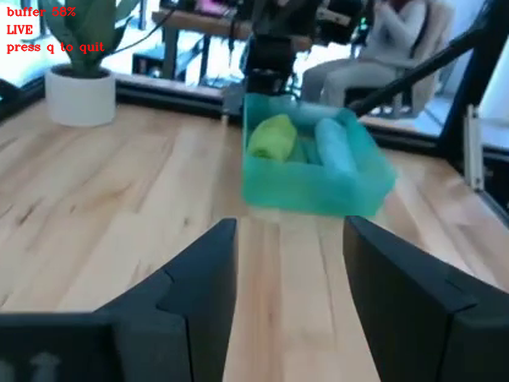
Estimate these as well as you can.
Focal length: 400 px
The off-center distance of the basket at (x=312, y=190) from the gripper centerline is 59 mm to the right.
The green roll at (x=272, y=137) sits 535 mm from the camera.
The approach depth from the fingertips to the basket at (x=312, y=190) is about 330 mm.
